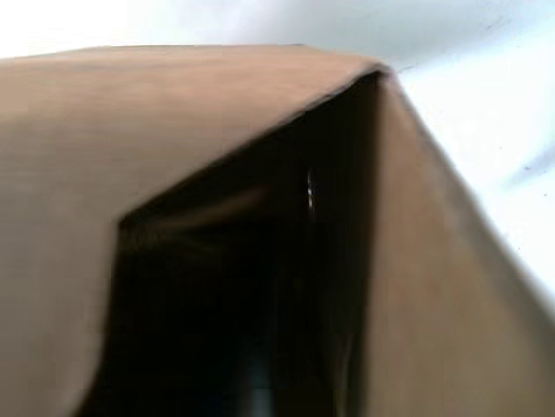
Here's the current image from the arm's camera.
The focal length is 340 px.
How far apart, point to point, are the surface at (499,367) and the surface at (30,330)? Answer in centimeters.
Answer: 7.9
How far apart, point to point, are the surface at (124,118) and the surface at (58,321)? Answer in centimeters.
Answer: 4.2
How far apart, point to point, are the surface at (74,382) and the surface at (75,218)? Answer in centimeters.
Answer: 3.2
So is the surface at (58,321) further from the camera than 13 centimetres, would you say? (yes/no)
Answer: No.
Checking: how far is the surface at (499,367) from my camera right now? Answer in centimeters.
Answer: 4.8
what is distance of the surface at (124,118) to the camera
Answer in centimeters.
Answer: 6.6
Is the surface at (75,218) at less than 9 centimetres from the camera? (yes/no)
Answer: Yes.
